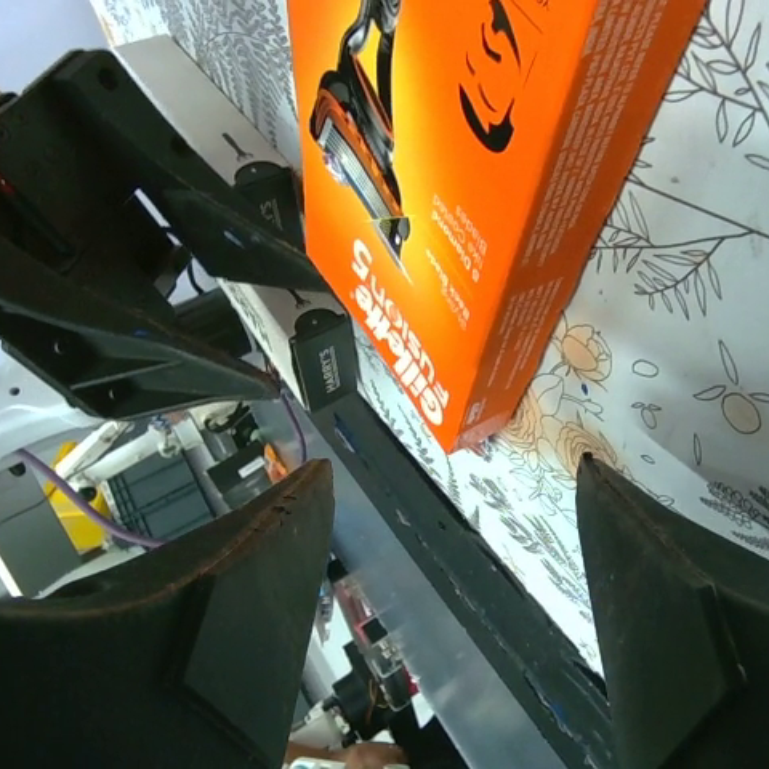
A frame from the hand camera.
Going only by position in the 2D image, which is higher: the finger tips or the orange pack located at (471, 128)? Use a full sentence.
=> In the 2D image, the orange pack located at (471, 128) appears higher than the finger tips.
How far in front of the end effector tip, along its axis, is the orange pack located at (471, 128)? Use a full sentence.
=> Along the tool axis, the orange pack located at (471, 128) sits beyond the tool tip by 3.5 cm.
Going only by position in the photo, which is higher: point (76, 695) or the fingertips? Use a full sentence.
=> The fingertips are higher in the photo.
